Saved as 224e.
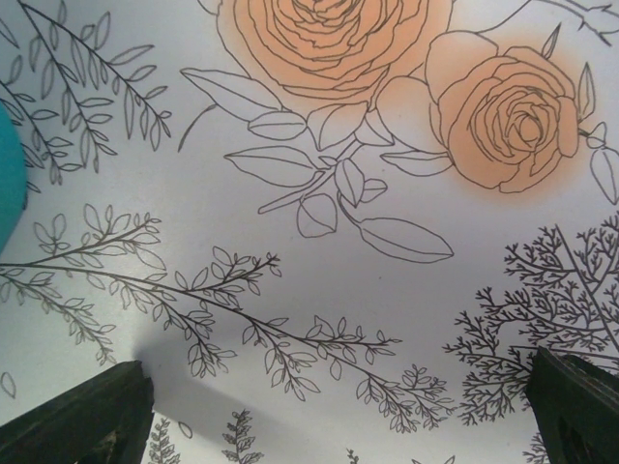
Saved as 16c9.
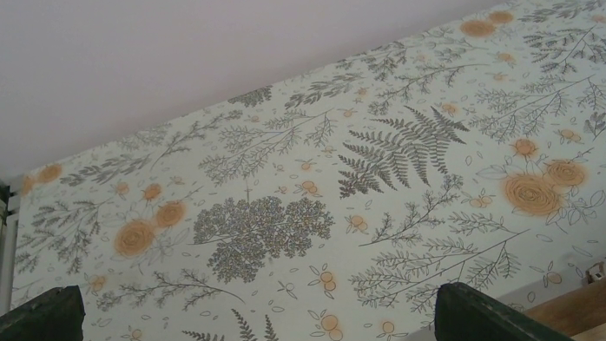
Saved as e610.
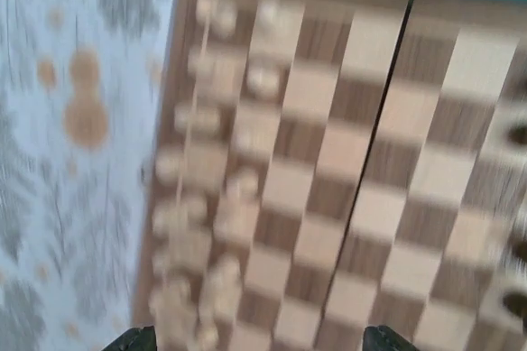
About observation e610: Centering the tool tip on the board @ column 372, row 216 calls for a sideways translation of 7 centimeters to the right.
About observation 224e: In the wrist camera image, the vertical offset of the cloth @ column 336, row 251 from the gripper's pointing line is 3 centimeters up.
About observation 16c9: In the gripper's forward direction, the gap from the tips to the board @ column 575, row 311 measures 11 centimeters.
